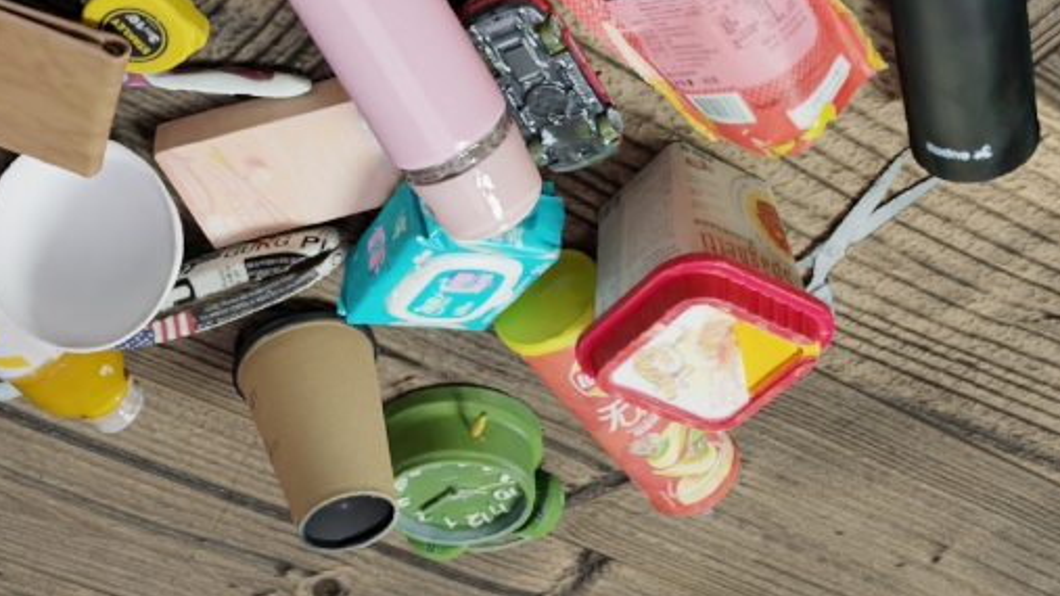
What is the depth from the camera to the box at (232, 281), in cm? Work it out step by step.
Edge pixels: (117, 344), (343, 257)
Physical size across the line of sight ≈ 14.0 cm
Apparent size = √((343 - 117)² + (344 - 257)²) = 242 px
Focal length ≈ 1920 px
Distance = focal length × physical size / apparent size = 1920 × 14.0 / 242 = 111.1 cm
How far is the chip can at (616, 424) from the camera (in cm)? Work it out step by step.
Edge pixels: (532, 285), (725, 495)
Physical size across the line of sight ≈ 17.7 cm
Apparent size = √((725 - 532)² + (495 - 285)²) = 285 px
Distance = focal length × physical size / apparent size = 1920 × 17.7 / 285 = 119.2 cm
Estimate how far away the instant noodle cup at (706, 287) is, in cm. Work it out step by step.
Edge pixels: (598, 227), (834, 335)
Physical size across the line of sight ≈ 14.4 cm
Apparent size = √((834 - 598)² + (335 - 227)²) = 260 px
Distance = focal length × physical size / apparent size = 1920 × 14.4 / 260 = 106.3 cm
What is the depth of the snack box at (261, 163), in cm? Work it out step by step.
Edge pixels: (172, 188), (376, 139)
Physical size across the line of sight ≈ 11.5 cm
Apparent size = √((376 - 172)² + (188 - 139)²) = 210 px
Distance = focal length × physical size / apparent size = 1920 × 11.5 / 210 = 105.1 cm
